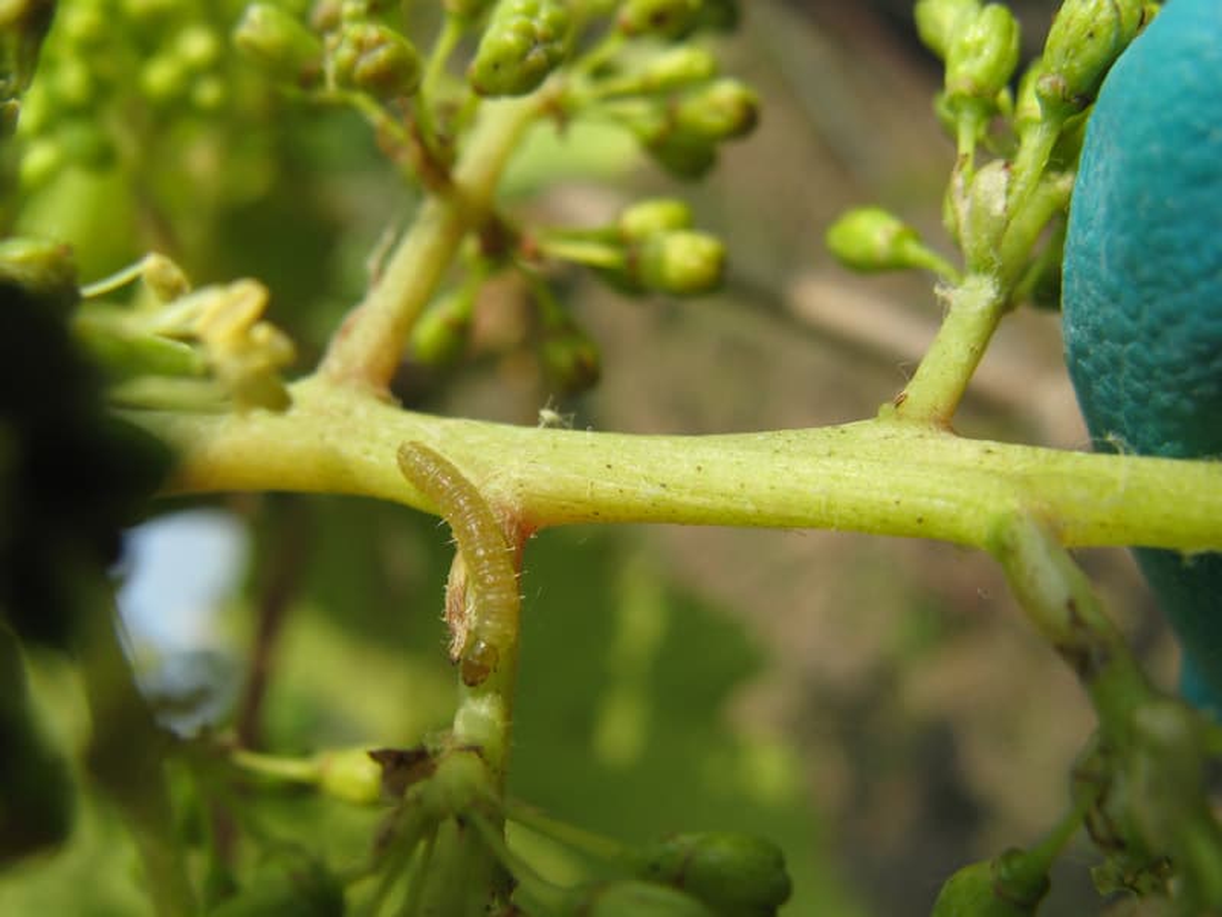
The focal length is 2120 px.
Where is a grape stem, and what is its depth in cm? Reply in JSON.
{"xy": [426, 254], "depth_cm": 7.7}
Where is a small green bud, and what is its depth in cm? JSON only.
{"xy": [876, 242], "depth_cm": 7.6}
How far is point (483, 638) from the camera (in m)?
0.062
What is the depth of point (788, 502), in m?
0.062
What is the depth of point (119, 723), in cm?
5.9
